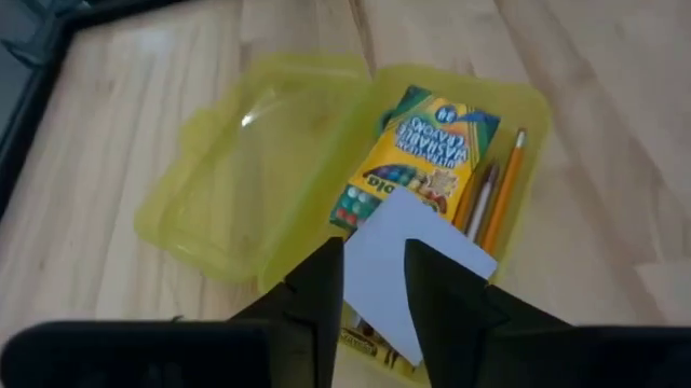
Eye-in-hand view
[request] Give the along-axis distance from the fingertip plane to the crayon box @ column 427, row 151.
[reply] 14.9 cm in the pointing direction.
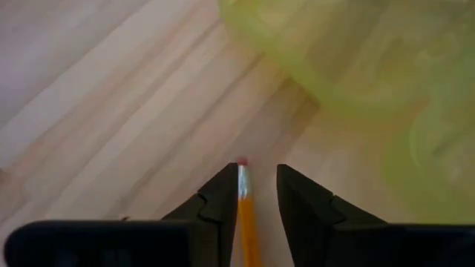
[request] Give the along-axis distance from the fingertip plane to the pencil @ column 247, row 215.
[reply] 0.6 cm in the pointing direction.
